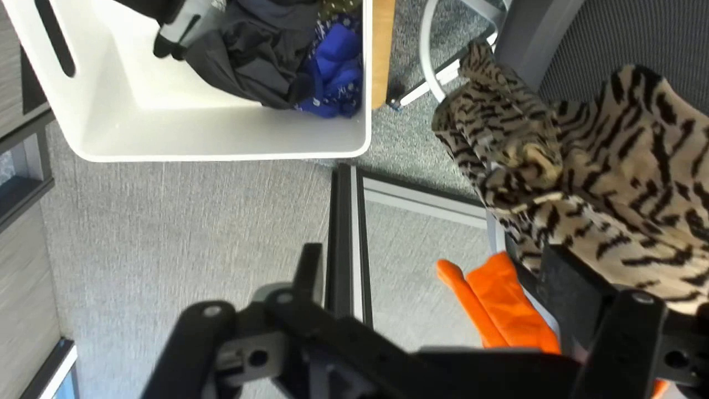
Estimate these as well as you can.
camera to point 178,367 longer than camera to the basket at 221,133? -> no
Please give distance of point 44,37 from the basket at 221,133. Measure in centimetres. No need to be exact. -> 22 centimetres
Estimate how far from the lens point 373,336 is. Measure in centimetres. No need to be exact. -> 9 centimetres
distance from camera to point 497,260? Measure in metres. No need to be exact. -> 0.33 metres
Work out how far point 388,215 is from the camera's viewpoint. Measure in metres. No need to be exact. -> 1.66 metres
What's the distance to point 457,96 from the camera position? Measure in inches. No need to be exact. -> 16 inches
